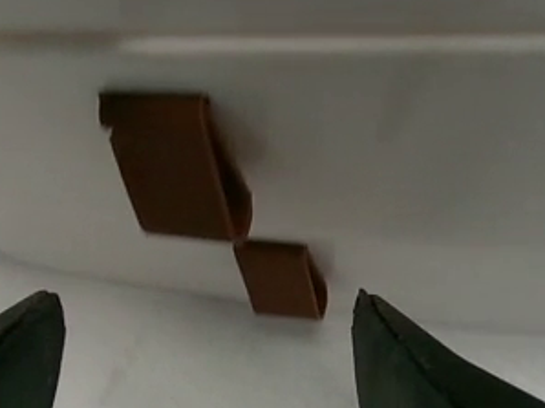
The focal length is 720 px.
How far into the scene is the spot at pixel (136, 118), counting from the camera? Answer in a sentence.
The spot at pixel (136, 118) lies at roughly 12.2 centimeters from the camera.
Next, the distance between the spot at pixel (540, 2) and the lowest handle at (282, 279). Answer in a sentence.
The real-world distance between the spot at pixel (540, 2) and the lowest handle at (282, 279) is approximately 11.7 centimeters.
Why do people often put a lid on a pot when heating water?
A lid keeps the heat in, so the water boils faster.
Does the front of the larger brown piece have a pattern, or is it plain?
It is plain brown with no clear pattern.
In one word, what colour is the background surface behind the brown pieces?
Grey
Need depth of the lowest handle at (282, 279) from the camera. Answer in a sentence.
Looking through the camera, the lowest handle at (282, 279) is about 19.2 centimeters away.
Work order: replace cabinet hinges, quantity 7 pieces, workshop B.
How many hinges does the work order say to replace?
The work order says to replace 7 pieces.
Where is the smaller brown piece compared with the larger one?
Below it and to the right
